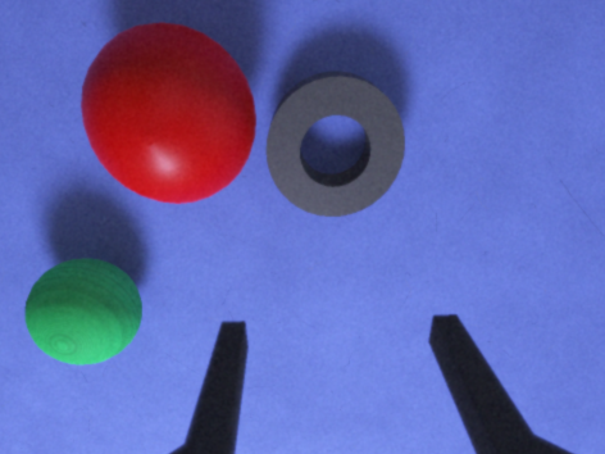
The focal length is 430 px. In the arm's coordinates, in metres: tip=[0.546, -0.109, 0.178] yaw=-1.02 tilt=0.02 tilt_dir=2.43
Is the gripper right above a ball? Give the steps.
Ball: at (168, 113)
Spot straight below the gripper: (320, 187)
Offset right in the image ≈ -0.053 m
Offset up in the image ≈ 0.044 m
Image right, in the arm's axes = (cos(yaw), sin(yaw)) = (cos(-1.02), sin(-1.02)) = (0.523, -0.852)
Image up, in the arm's axes = (-sin(yaw), cos(yaw)) = (0.852, 0.523)
Move = offset right × image right + offset up × image up = -0.053 × (0.523, -0.852) + 0.044 × (0.852, 0.523) = (0.010, 0.068) m
New position = tip + move = (0.546, -0.109) + (0.010, 0.068) = (0.556, -0.041) m
Distance to move = √(0.010² + 0.068²) = 0.069 m
Lined up (within 0.02 m)? 0.069 ≥ 0.02, so no
